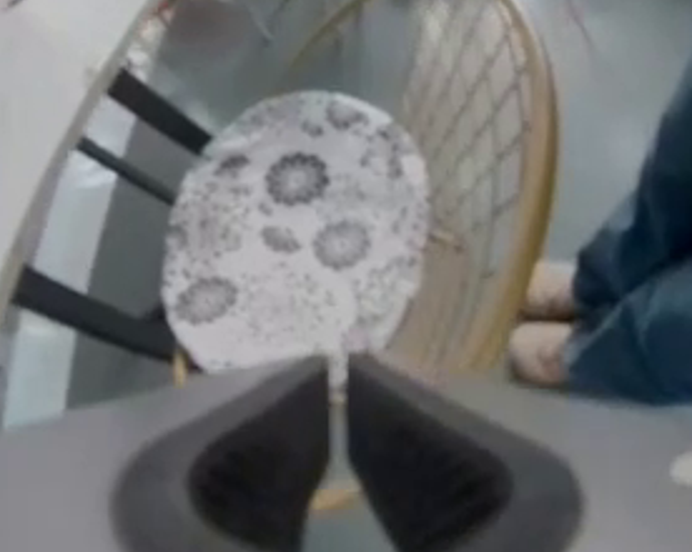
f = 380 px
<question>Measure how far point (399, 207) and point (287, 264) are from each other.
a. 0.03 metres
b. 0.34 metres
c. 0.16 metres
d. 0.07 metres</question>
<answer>c.</answer>
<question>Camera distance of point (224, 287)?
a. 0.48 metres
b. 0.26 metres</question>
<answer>a.</answer>
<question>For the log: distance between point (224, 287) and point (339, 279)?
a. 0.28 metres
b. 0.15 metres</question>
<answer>b.</answer>
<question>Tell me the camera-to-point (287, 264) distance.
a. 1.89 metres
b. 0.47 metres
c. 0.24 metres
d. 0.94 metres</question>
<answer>b.</answer>
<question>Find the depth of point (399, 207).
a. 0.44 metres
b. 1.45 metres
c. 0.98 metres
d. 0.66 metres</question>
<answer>a.</answer>
